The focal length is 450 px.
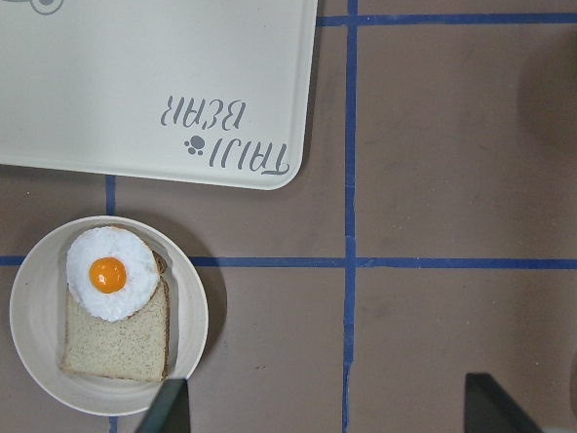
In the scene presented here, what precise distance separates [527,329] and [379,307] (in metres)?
0.148

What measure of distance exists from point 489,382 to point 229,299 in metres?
0.352

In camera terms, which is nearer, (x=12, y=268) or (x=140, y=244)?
(x=140, y=244)

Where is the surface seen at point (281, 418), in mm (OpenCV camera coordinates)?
(-8, 209, 465)

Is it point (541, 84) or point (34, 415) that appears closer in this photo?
point (541, 84)

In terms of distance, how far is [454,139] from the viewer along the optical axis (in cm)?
44.4

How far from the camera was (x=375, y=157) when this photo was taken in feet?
1.474

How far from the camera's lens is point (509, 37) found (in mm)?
438

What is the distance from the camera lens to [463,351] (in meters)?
0.452

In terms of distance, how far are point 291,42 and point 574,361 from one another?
0.423 meters

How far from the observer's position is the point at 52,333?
0.468 meters

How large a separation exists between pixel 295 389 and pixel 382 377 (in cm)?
8.9

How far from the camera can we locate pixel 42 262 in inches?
17.81

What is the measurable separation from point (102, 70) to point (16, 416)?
379mm

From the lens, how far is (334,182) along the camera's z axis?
0.453 m

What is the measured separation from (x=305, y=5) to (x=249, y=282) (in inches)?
11.01

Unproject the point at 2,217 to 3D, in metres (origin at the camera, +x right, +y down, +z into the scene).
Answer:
(-0.300, 0.002, 0.475)

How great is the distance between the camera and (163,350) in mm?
453

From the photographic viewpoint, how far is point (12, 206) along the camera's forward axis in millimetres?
473

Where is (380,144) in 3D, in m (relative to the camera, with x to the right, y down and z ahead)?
(0.091, -0.071, 0.449)
